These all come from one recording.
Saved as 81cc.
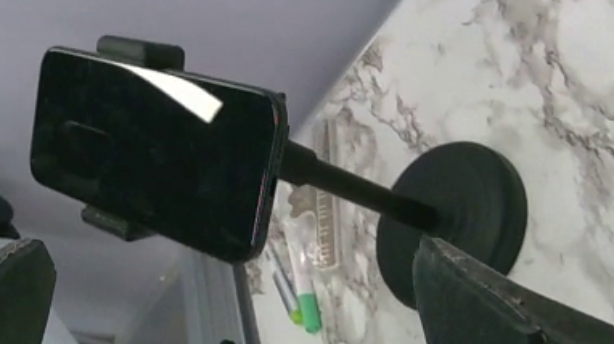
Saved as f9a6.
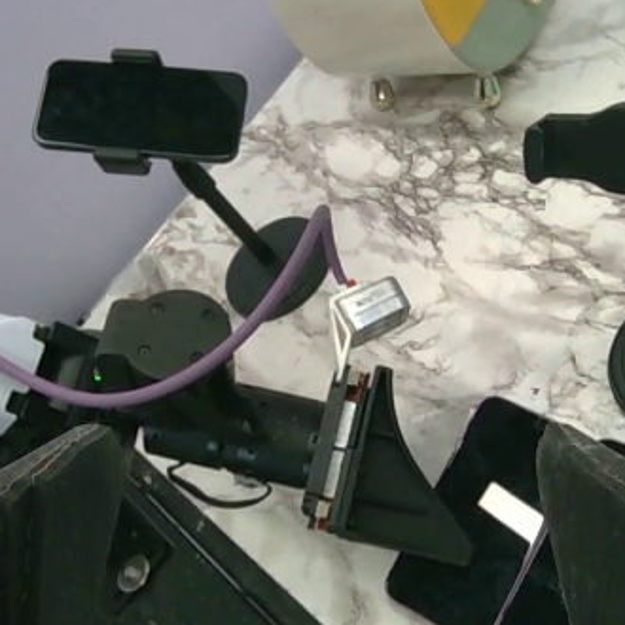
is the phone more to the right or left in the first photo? Left.
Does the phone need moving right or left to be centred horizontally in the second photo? Right.
